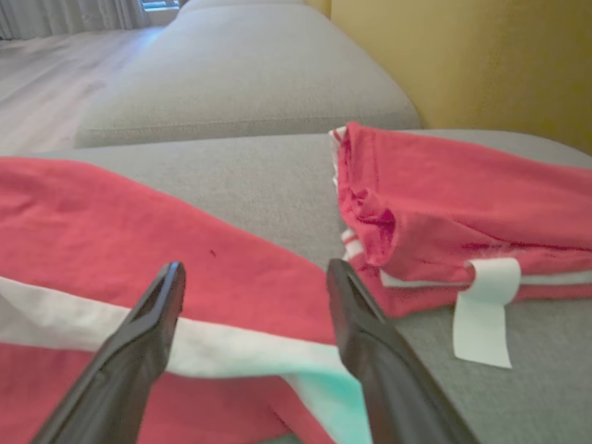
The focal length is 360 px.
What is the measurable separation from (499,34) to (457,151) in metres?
0.321

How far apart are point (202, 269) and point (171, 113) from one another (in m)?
0.435

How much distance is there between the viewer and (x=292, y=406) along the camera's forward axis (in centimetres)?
13.3

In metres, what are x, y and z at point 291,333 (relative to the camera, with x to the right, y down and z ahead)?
(-0.002, 0.043, 0.136)

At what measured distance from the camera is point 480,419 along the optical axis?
0.150 meters

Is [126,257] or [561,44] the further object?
[561,44]

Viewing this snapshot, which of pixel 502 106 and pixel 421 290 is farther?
pixel 502 106

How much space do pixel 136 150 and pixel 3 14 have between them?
12.838ft

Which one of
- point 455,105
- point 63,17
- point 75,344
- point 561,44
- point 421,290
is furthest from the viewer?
point 63,17

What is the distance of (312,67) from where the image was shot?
0.640m

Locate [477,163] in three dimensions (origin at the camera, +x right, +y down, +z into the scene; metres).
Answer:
(0.116, -0.037, 0.247)

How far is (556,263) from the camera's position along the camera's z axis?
195mm

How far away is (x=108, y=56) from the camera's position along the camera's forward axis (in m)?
2.290

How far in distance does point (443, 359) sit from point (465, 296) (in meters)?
0.034

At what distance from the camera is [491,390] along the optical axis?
16.0 centimetres

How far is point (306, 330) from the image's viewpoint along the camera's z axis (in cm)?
13.8

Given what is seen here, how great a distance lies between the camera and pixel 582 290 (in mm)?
203

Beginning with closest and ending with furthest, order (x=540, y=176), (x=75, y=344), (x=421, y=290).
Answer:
1. (x=75, y=344)
2. (x=421, y=290)
3. (x=540, y=176)

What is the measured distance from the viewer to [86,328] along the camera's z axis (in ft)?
0.411

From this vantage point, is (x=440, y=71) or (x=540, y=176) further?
(x=440, y=71)

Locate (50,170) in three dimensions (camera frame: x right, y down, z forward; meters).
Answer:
(-0.122, -0.026, 0.165)

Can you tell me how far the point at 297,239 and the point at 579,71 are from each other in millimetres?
475

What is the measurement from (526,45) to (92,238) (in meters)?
0.530
